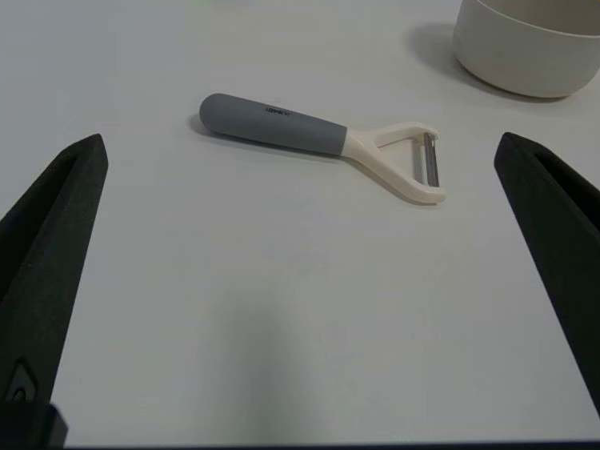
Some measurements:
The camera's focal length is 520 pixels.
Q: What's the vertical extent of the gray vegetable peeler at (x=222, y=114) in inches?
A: It stands 0.8 inches high.
